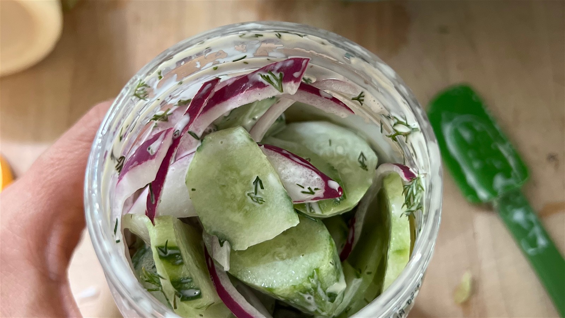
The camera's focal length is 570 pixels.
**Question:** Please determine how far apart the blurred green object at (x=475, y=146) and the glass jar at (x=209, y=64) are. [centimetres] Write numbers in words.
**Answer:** twelve centimetres

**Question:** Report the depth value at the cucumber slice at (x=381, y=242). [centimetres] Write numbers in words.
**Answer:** fifteen centimetres

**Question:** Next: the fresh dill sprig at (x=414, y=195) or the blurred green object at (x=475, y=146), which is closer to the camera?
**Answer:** the fresh dill sprig

